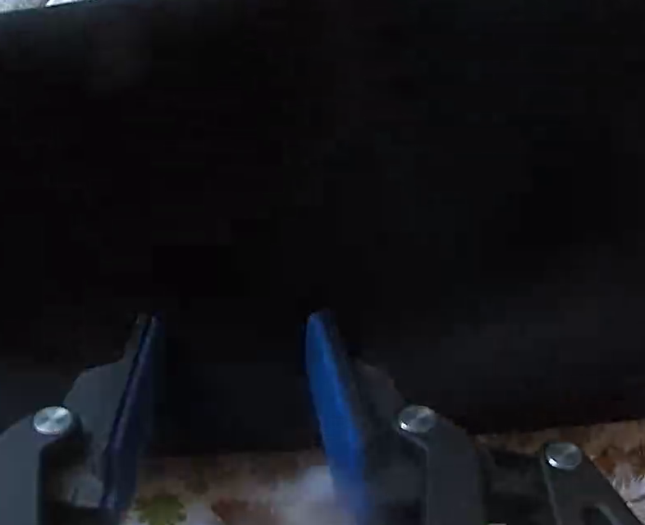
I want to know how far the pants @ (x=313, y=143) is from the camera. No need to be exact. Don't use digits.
ten centimetres
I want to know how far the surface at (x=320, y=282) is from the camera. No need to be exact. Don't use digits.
eleven centimetres
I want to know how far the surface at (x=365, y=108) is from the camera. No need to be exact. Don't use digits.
ten centimetres
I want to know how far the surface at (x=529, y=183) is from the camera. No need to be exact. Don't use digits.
ten centimetres
